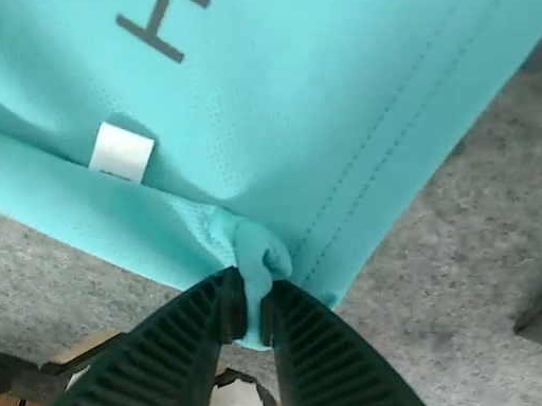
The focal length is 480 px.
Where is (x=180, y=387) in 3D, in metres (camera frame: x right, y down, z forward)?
(-0.017, 0.034, 0.090)

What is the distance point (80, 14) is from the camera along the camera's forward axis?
123 millimetres

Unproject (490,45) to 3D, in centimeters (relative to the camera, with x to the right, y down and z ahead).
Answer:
(5.3, -3.8, 11.6)

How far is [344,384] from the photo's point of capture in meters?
0.090

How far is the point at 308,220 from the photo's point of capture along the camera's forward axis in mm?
151

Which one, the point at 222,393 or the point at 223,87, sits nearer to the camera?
the point at 223,87

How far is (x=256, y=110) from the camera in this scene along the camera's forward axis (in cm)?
13.2

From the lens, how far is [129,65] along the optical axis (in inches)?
5.09

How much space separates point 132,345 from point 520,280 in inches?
5.59

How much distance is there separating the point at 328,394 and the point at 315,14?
0.283 feet

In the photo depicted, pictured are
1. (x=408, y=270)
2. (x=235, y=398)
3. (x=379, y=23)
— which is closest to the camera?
(x=379, y=23)

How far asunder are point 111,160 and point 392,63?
0.085 meters

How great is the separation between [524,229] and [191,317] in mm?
116

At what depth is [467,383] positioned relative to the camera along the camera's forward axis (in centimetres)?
21.9

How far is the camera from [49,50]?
130mm

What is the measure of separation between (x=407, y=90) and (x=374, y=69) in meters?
0.010

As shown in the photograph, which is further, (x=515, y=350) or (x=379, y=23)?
(x=515, y=350)

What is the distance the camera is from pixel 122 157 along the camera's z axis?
0.144m

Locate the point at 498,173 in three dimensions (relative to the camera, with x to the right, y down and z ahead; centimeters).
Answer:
(7.0, -0.9, 14.9)

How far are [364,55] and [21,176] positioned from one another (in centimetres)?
10.9

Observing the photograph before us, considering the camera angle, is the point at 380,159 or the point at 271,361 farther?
the point at 271,361

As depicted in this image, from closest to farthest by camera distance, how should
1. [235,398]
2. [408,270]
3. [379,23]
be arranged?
[379,23] < [408,270] < [235,398]

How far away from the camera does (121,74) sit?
5.16 inches
